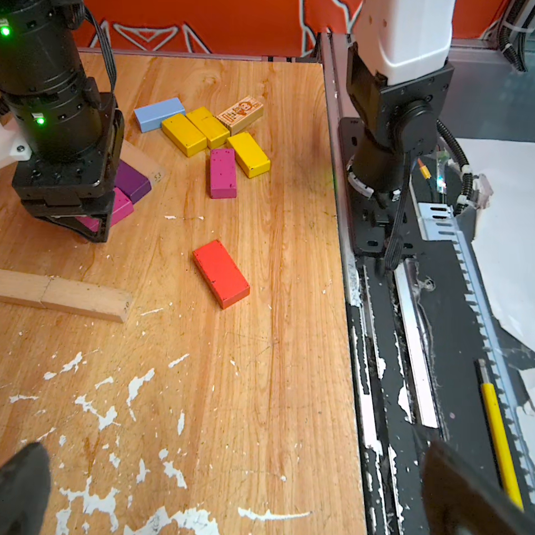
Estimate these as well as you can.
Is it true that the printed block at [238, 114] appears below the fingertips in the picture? no
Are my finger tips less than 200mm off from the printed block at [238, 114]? no
